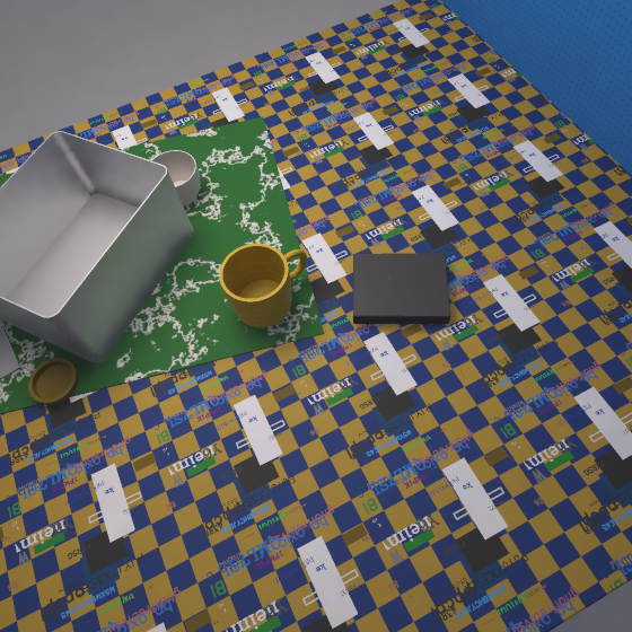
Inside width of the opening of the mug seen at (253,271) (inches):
3.1 inches
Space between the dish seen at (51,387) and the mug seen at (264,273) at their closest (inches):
8.7 inches
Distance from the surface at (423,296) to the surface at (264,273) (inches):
8.7 inches
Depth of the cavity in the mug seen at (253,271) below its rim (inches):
3.0 inches
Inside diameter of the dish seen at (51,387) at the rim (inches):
2.1 inches
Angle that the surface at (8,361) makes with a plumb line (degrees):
90 degrees
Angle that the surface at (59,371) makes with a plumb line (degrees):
89 degrees
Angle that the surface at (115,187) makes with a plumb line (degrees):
0 degrees
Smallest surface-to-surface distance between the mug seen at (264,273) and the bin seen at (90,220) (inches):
4.4 inches
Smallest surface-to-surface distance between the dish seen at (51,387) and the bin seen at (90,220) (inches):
0.5 inches
